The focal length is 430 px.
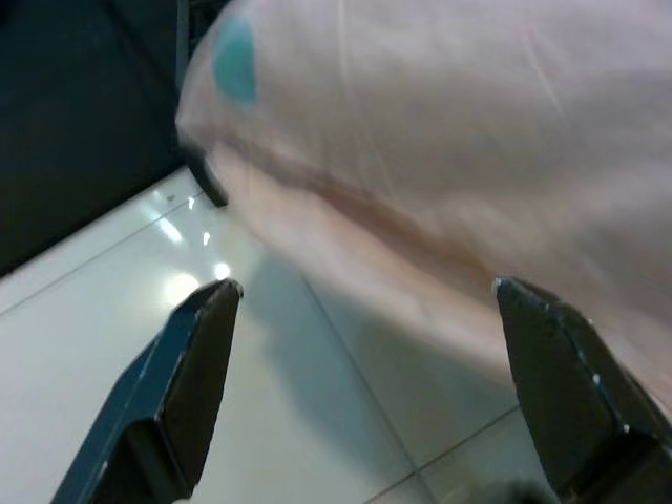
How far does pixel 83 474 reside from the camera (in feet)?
0.20

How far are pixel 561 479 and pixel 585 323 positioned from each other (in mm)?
30

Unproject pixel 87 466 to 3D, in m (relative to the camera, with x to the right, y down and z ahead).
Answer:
(-0.037, 0.032, 0.062)

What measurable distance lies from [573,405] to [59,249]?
3.177 ft

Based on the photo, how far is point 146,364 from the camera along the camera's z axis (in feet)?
0.25

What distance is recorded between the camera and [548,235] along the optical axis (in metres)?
0.13

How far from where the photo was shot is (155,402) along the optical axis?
2.71 inches

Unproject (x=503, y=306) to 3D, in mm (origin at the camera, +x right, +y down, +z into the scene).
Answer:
(43, 14, 111)

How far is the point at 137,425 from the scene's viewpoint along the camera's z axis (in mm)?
67

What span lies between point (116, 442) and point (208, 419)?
0.02 m

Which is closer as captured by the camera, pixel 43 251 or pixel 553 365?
pixel 553 365

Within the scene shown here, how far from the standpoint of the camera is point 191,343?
0.08m

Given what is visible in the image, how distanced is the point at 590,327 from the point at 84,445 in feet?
0.30

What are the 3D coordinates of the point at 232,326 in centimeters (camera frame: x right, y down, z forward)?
(-2.8, 1.9, 11.0)

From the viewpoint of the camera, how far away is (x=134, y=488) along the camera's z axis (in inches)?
2.63

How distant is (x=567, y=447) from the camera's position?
7.8cm

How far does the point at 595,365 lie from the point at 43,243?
944 mm

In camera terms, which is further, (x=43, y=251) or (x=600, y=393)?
(x=43, y=251)

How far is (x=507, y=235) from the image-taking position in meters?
0.15

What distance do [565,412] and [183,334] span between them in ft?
0.24
